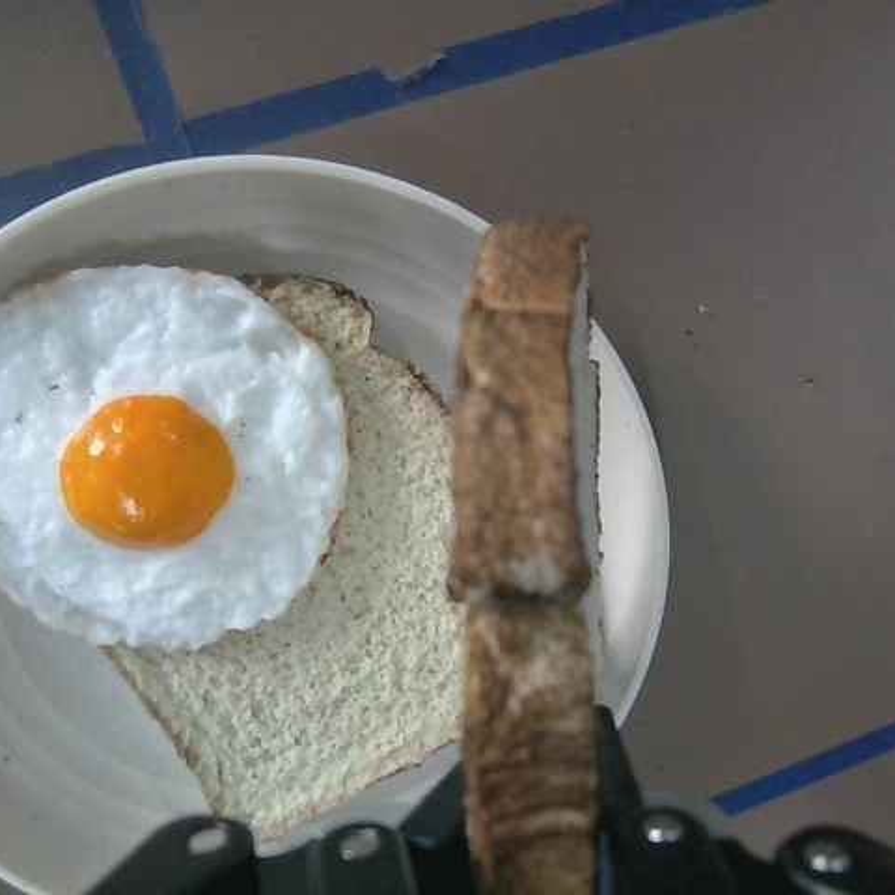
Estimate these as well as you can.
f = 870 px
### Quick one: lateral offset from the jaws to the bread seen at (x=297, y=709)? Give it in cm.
left by 5.7 centimetres

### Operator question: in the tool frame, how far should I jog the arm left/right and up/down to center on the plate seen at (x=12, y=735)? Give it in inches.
left by 5.0 inches, down by 0.8 inches

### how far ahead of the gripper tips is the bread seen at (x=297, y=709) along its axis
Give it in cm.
about 6.2 centimetres

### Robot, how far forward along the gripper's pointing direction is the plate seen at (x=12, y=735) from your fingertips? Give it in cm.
about 5.3 centimetres

